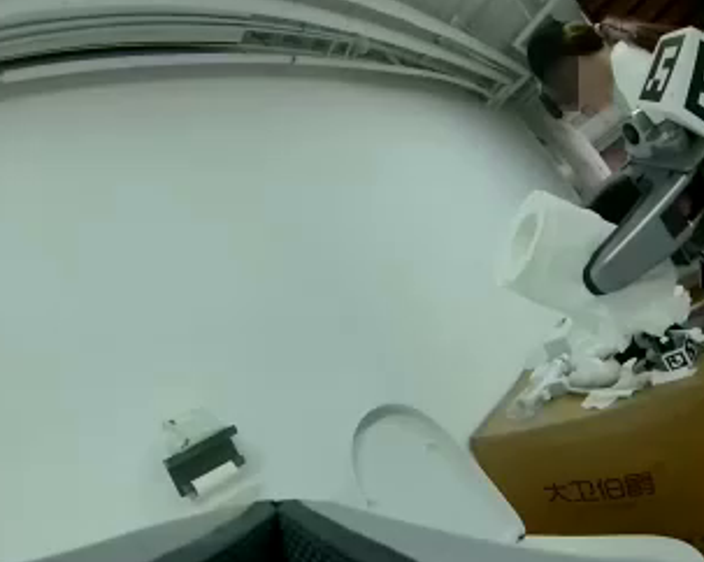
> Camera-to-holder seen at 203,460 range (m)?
0.691m.
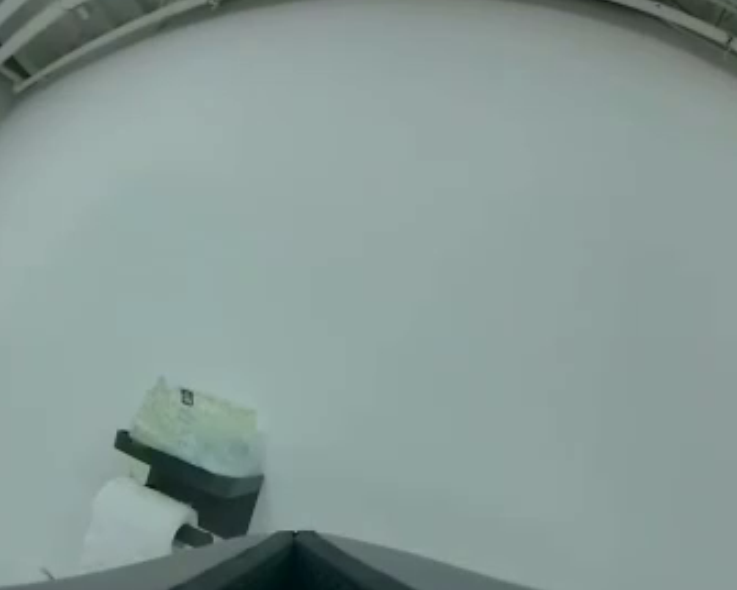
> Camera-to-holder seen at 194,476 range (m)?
0.274m.
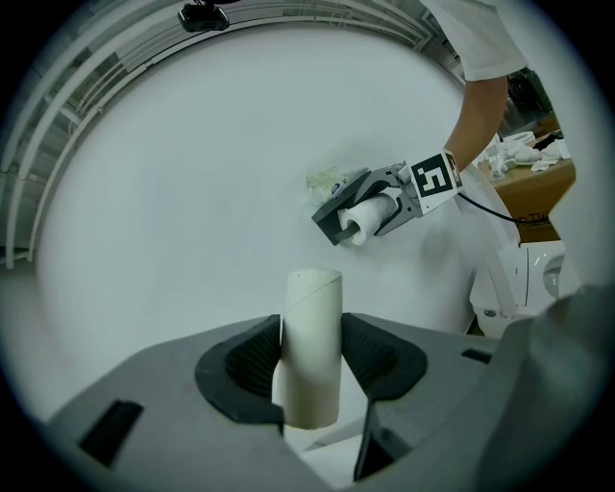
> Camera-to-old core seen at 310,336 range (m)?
0.082m.
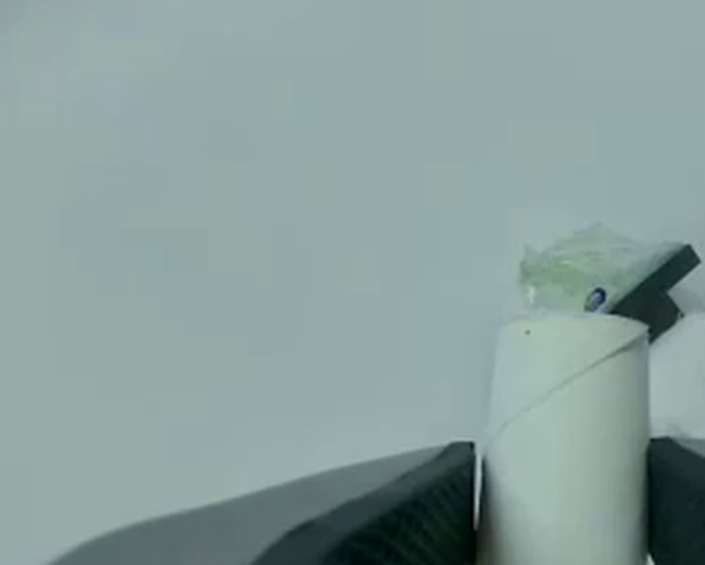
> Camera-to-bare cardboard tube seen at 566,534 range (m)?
0.090m.
